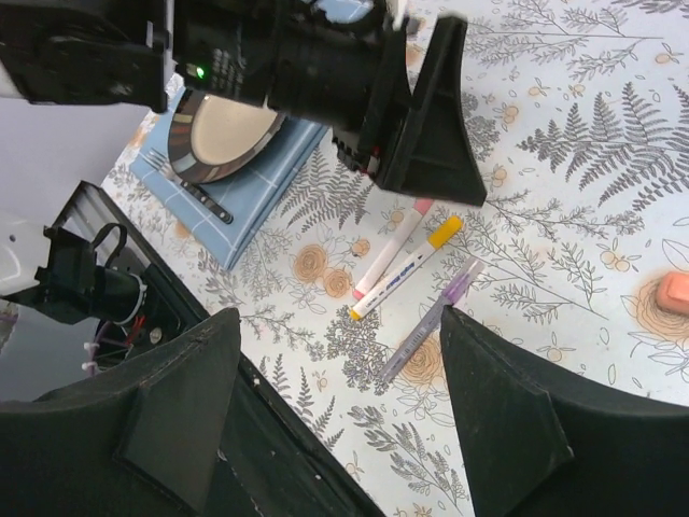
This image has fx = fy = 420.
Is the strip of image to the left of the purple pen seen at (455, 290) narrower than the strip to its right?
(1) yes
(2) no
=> (2)
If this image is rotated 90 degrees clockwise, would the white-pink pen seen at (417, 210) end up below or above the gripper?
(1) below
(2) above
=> (1)
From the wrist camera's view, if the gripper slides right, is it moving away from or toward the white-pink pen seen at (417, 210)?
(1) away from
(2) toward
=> (2)
